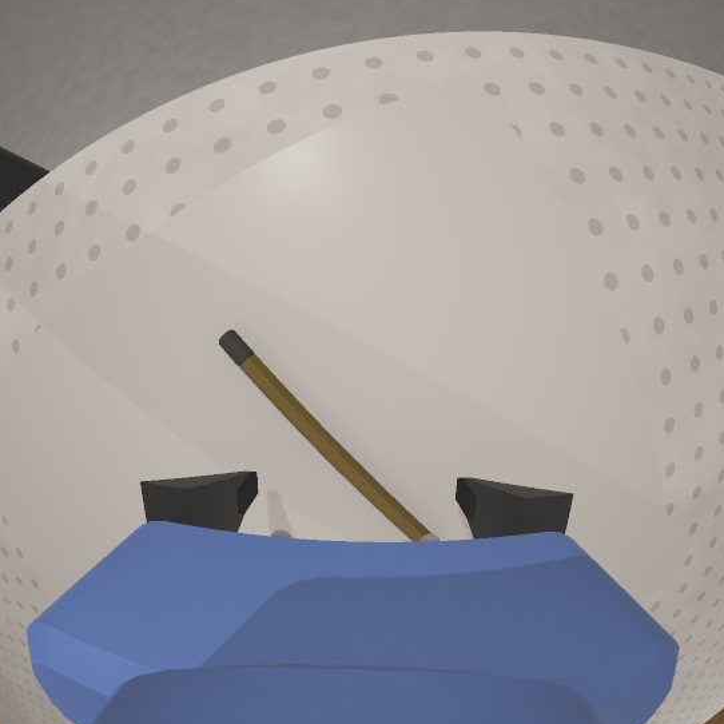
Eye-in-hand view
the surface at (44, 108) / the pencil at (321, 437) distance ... 1572 millimetres
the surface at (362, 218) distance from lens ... 150 millimetres
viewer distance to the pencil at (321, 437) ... 146 millimetres
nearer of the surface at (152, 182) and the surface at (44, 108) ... the surface at (152, 182)
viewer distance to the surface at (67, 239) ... 154 millimetres
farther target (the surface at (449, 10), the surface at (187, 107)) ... the surface at (449, 10)
